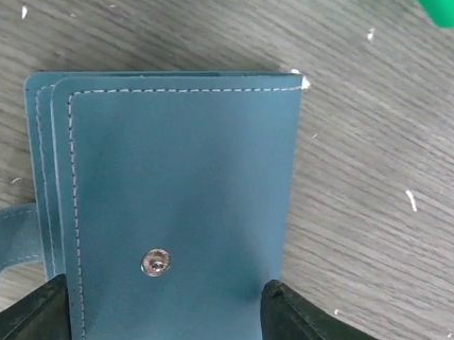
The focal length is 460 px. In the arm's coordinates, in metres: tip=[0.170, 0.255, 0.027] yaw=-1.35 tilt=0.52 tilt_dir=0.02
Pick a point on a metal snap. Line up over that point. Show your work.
Metal snap: at (155, 261)
Spot straight below the gripper: (167, 290)
Gap right in the image: about -0.005 m
Gap up in the image: about 0.016 m
Image right, in the arm's axes = (cos(yaw), sin(yaw)) = (cos(-1.35), sin(-1.35)) = (0.219, -0.976)
Image up, in the arm's axes = (-sin(yaw), cos(yaw)) = (0.976, 0.219)
Move = gap right * image right + gap up * image up = -0.005 * (0.219, -0.976) + 0.016 * (0.976, 0.219) = (0.015, 0.008) m
Target = tip + move = (0.170, 0.255) + (0.015, 0.008) = (0.185, 0.263) m
Length of the move = sqrt(0.015^2 + 0.008^2) = 0.017 m
Lined up already (within 0.02 m)? 0.017 < 0.02, so yes
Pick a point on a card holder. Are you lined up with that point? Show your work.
Card holder: at (161, 148)
Spot straight below the gripper: (167, 290)
Gap right in the image: about -0.002 m
Gap up in the image: about 0.049 m
Image right, in the arm's axes = (cos(yaw), sin(yaw)) = (cos(-1.35), sin(-1.35)) = (0.219, -0.976)
Image up, in the arm's axes = (-sin(yaw), cos(yaw)) = (0.976, 0.219)
Move = gap right * image right + gap up * image up = -0.002 * (0.219, -0.976) + 0.049 * (0.976, 0.219) = (0.047, 0.013) m
Target = tip + move = (0.170, 0.255) + (0.047, 0.013) = (0.217, 0.268) m
Length of the move = sqrt(0.047^2 + 0.013^2) = 0.049 m
Lined up (within 0.02 m)? 0.049 >= 0.02, so no
